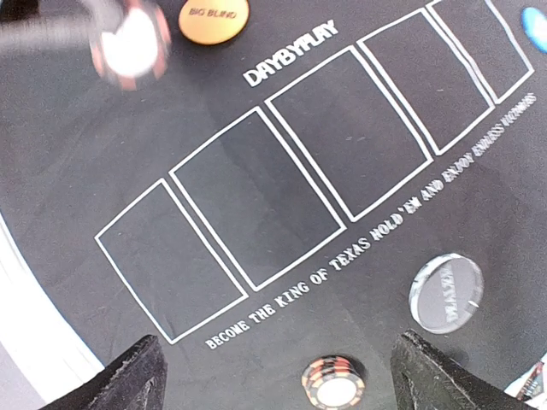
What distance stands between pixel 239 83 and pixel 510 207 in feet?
0.734

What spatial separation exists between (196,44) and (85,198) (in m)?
0.135

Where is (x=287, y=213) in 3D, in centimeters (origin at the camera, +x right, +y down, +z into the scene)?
(0.8, 0.7, 18.1)

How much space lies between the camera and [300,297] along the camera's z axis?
0.603ft

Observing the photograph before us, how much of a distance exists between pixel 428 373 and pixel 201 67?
0.660 ft

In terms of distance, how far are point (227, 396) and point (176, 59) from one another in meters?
0.251

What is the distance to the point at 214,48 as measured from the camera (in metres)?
0.175

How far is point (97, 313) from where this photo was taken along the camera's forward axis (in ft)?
0.614

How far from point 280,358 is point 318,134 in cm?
15.5

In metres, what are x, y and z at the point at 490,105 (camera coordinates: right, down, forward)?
(0.166, -0.076, 0.173)

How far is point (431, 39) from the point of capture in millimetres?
171

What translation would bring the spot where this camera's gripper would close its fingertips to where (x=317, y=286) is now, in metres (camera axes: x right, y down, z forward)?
(0.026, 0.002, 0.090)

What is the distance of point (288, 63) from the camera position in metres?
0.175

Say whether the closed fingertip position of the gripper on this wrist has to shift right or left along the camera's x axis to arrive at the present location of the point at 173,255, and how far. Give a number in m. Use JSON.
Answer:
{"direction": "left", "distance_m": 0.069}

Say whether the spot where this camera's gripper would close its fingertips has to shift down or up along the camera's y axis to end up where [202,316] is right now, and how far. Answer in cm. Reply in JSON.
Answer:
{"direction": "down", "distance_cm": 2.5}

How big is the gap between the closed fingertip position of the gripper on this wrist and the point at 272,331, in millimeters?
99

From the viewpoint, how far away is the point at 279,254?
182 millimetres

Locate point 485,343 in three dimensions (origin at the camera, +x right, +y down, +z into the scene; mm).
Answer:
(182, 121, 185)

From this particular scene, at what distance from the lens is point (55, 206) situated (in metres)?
0.182

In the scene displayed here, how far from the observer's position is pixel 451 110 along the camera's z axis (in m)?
0.174

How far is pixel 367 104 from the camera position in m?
0.176

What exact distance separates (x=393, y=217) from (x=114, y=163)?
0.192 m
